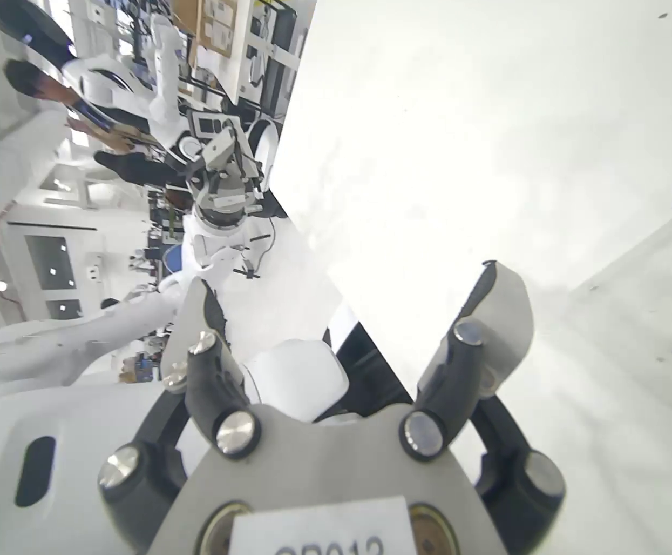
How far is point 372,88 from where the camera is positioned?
0.34m

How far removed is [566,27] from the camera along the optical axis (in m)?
0.18

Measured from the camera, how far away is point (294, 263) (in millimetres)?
2046

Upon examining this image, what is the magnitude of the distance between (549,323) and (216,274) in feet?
1.67

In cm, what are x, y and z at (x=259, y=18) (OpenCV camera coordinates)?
(-71.2, -243.9, 213.9)

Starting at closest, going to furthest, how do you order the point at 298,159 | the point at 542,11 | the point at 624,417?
the point at 624,417 < the point at 542,11 < the point at 298,159

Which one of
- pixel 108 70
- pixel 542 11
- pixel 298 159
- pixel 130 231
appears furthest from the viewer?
pixel 130 231

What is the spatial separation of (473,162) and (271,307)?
2.43 meters

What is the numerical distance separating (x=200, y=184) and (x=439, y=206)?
0.28 m

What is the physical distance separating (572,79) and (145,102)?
5.535 feet

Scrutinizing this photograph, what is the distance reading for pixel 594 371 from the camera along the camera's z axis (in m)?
0.17

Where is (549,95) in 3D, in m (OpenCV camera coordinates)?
(0.175, -0.148, 0.187)

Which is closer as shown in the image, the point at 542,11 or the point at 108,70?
the point at 542,11

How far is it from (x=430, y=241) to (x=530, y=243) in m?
0.09

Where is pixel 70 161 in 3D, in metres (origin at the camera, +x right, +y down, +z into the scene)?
(-5.055, -2.229, 4.501)

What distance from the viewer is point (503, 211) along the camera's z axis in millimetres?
217

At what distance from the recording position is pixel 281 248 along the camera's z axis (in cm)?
225.6

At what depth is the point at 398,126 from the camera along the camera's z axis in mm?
309

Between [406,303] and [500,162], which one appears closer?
[500,162]

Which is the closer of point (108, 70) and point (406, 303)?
point (406, 303)

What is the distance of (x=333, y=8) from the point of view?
412 millimetres

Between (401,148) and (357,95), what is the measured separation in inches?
5.76

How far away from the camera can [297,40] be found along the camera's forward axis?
173.7cm
